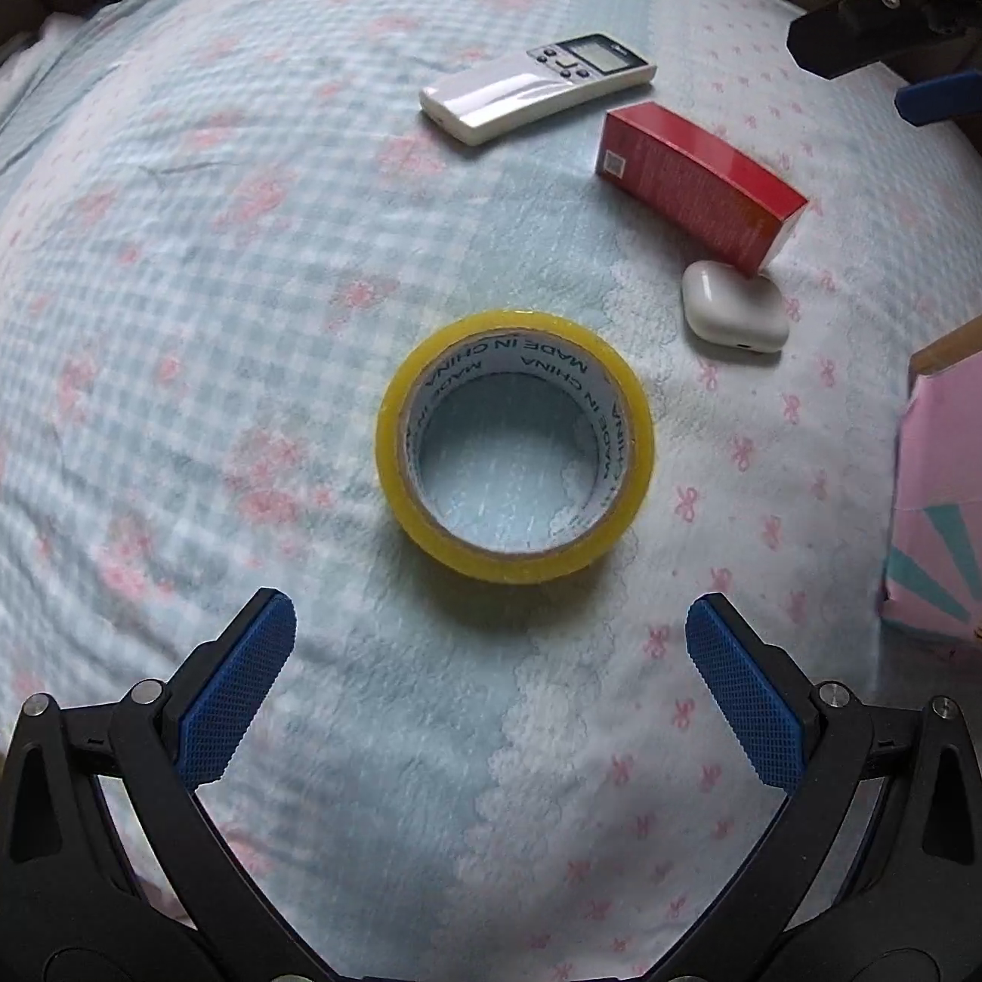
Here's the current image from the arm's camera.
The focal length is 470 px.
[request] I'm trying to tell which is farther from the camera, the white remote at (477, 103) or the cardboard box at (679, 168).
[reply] The white remote
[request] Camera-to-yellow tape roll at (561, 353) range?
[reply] 6.6 inches
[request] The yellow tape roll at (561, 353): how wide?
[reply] 3.7 inches
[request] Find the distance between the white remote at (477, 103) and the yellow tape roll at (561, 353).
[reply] 6.4 inches
